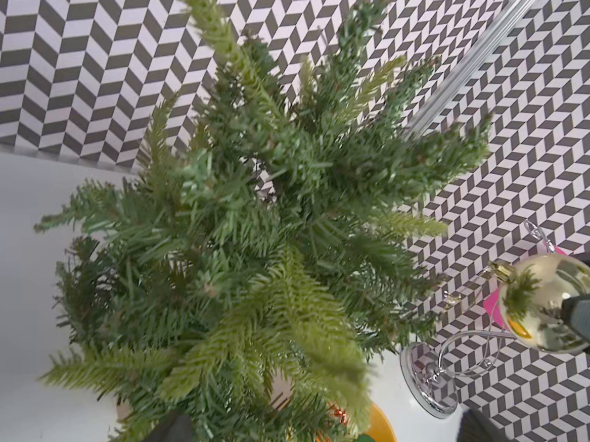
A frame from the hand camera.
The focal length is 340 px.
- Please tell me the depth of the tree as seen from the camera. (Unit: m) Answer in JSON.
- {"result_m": 0.183}
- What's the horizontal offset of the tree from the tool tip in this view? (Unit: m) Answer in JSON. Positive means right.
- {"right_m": -0.066}
